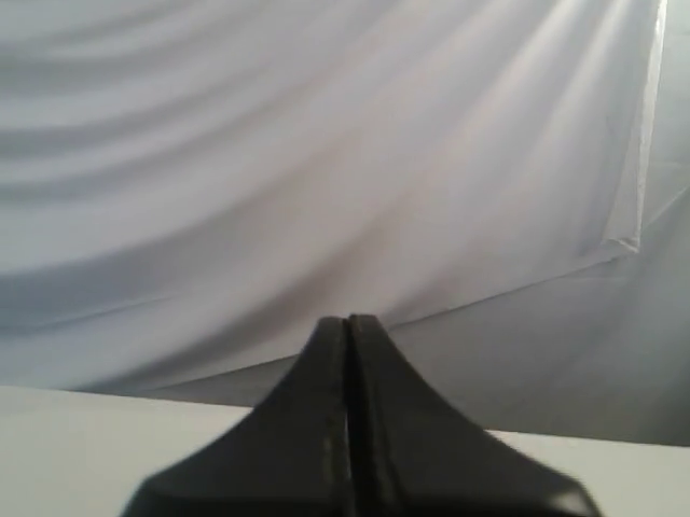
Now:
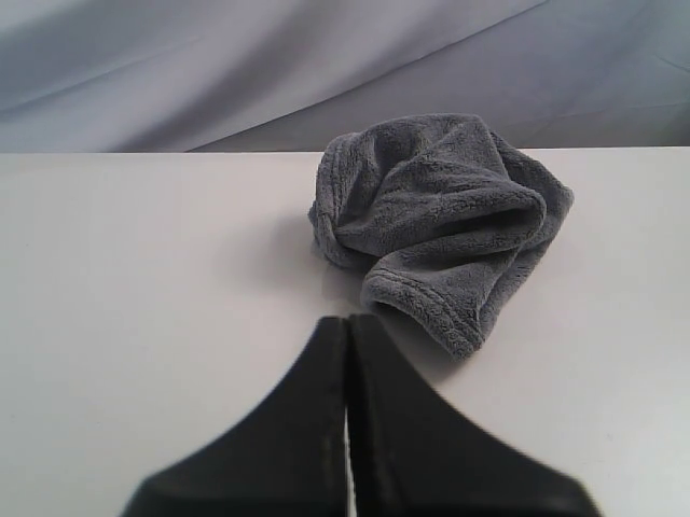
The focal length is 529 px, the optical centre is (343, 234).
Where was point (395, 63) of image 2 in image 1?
[395, 321]
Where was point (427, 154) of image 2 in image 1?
hidden
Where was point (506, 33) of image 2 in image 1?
[496, 307]
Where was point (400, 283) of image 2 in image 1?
out of view
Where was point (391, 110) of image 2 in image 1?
hidden
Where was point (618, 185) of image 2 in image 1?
[602, 491]
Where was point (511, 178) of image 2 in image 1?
hidden
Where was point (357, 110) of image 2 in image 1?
hidden
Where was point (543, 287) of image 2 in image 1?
out of view
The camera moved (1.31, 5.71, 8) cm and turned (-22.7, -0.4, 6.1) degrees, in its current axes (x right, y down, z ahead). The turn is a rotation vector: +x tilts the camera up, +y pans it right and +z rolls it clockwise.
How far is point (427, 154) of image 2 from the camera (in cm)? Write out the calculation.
In image 1: hidden, so can't triangulate
Depth by eye ≈ 43.1 cm
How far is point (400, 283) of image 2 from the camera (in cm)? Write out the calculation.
In image 1: out of view, so can't triangulate
Depth by eye ≈ 36.3 cm
